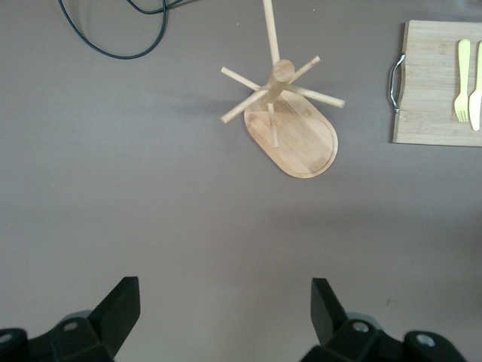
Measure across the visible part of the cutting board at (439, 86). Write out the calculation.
Physical size ≈ 23.7 cm
Edges: (437, 144), (442, 22)
Size in pixels = √((442 − 437)² + (144 − 22)²) = 122 px
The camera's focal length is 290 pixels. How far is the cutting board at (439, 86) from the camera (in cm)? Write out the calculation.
Distance = focal length × physical size / size in pixels = 290 × 23.7 / 122 = 56.3 cm
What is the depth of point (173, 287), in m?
0.66
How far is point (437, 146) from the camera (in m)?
0.61
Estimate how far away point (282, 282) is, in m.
0.66
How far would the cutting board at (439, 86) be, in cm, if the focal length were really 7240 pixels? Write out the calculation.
Distance = focal length × physical size / size in pixels = 7240 × 23.7 / 122 = 1406.5 cm
